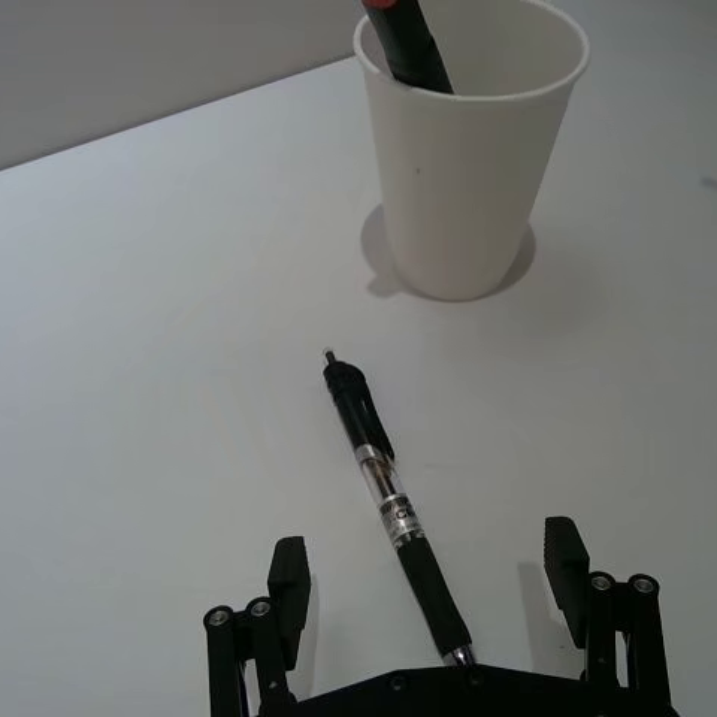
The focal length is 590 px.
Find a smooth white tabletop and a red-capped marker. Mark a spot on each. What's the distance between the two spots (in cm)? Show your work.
Smooth white tabletop: at (102, 374), depth ≈ 25.8 cm
Red-capped marker: at (410, 38), depth ≈ 18.3 cm
Offset in the image plane ≈ 17.3 cm
Depth offset = 25.8 - 18.3 = 7.5 cm
Total distance = √(offset in the image plane² + depth offset²) = √(17.3² + 7.5²) = 18.9 cm
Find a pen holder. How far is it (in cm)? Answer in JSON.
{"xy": [468, 165], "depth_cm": 22.1}
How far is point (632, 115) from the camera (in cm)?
41.6
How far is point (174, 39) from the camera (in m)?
0.37
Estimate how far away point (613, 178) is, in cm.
36.9
